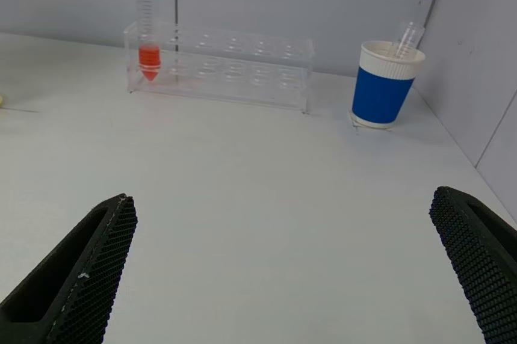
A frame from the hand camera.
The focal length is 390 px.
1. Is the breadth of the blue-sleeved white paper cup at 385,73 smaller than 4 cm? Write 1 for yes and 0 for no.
0
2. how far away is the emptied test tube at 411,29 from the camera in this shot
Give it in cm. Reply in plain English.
About 61.6 cm.
